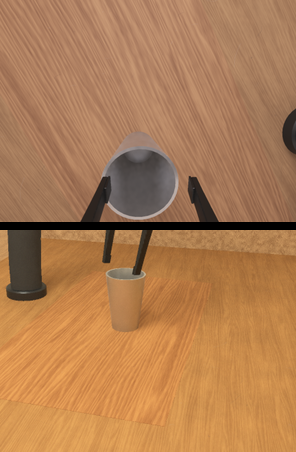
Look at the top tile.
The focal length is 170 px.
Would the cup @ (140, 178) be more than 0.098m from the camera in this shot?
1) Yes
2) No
1) Yes
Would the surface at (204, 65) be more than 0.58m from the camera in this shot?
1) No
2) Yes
1) No
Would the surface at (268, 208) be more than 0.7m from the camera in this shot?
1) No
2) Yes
1) No
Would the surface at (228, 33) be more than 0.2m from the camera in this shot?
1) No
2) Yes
2) Yes
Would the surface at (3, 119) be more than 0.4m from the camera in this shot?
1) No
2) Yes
1) No
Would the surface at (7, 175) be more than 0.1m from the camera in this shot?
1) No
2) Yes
2) Yes
